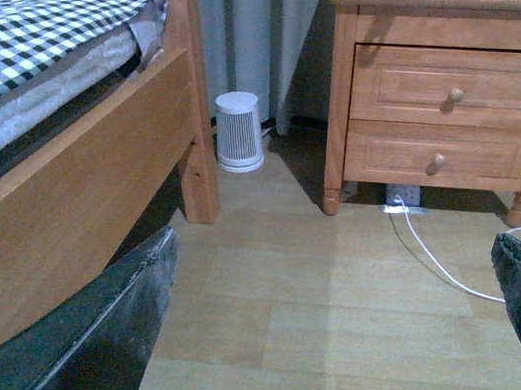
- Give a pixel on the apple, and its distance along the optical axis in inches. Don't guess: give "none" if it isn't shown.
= none
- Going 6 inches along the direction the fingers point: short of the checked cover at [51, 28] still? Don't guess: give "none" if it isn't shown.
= yep
